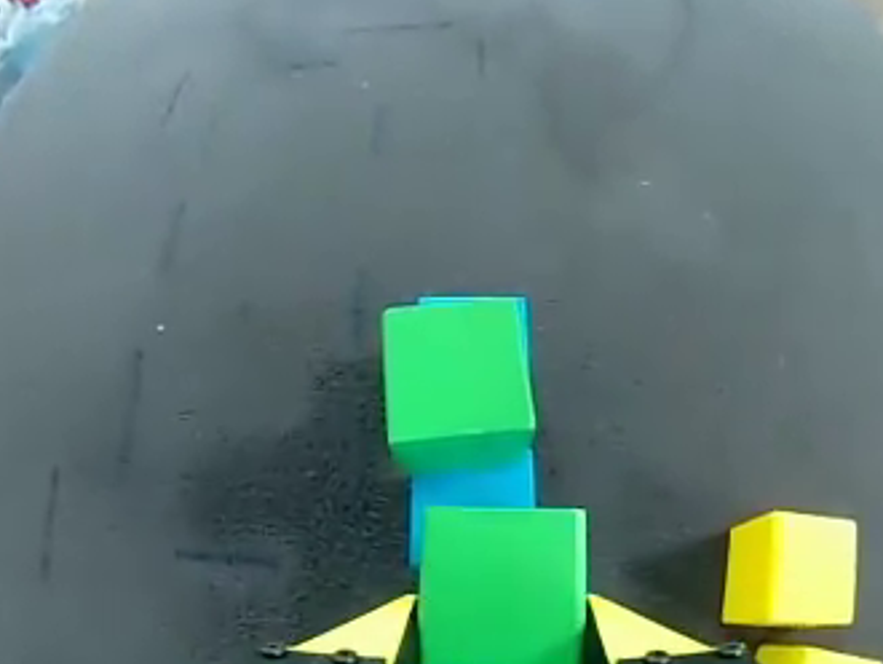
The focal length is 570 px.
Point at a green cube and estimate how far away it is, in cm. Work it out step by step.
Position in the image: (507, 587)
Endpoints: (418, 593), (587, 593)
Span in the image = 587 - 418 = 169 px
Real span ≈ 3.1 cm
Depth = focal length * real span / span in the image = 570 * 3.1 / 169 = 10.5 cm
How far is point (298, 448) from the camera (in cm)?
16.9
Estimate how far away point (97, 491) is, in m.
0.16
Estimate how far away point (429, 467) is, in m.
0.13
